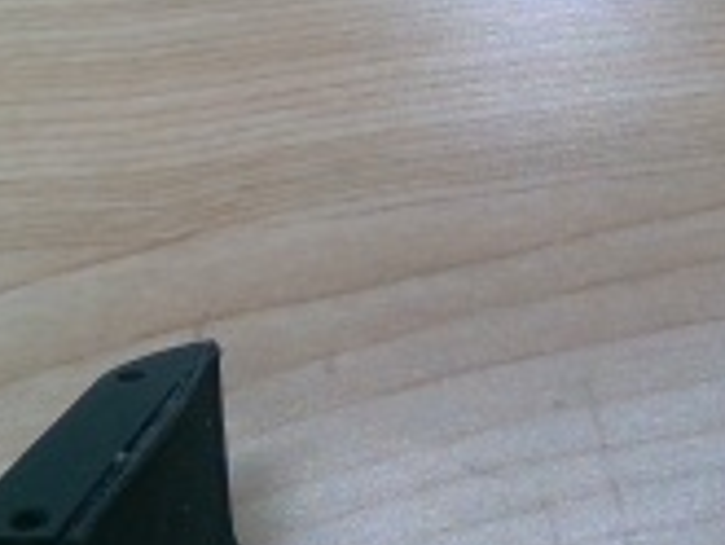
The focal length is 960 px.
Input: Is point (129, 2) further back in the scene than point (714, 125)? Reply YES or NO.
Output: YES
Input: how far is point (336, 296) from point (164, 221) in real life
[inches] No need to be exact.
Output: 1 inch
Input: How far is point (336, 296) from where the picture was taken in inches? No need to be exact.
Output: 5 inches
